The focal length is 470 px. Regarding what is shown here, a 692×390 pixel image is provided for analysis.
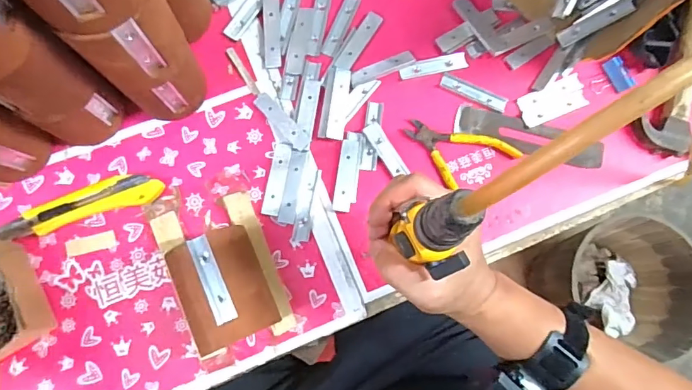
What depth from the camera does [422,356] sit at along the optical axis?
1.565 feet

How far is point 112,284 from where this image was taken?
1.574ft

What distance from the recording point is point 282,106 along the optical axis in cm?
52.2

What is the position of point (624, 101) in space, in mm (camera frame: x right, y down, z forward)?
(92, -31, 154)

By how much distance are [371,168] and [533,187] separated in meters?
0.182

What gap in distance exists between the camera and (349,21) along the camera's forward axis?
0.539 m

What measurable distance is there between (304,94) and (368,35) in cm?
10.2

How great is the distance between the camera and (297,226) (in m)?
0.500

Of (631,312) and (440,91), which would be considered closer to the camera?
(440,91)

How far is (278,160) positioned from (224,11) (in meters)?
0.186

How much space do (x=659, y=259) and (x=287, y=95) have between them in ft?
3.011

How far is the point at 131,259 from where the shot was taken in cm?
48.4

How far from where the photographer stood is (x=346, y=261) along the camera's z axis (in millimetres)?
498

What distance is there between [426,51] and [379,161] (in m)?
0.143

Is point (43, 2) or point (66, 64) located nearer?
point (43, 2)

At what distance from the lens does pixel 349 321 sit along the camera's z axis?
486 mm

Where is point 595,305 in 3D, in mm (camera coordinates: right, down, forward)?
(558, 247, 1046)

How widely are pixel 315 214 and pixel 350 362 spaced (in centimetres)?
17.1

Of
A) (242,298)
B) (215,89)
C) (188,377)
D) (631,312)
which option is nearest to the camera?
(242,298)

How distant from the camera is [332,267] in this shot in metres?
0.496

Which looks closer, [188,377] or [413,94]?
[188,377]

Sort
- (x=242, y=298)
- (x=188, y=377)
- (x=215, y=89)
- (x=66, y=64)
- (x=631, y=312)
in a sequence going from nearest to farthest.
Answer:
(x=66, y=64) → (x=242, y=298) → (x=188, y=377) → (x=215, y=89) → (x=631, y=312)

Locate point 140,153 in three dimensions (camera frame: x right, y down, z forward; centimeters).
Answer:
(-22.1, -4.5, 50.5)
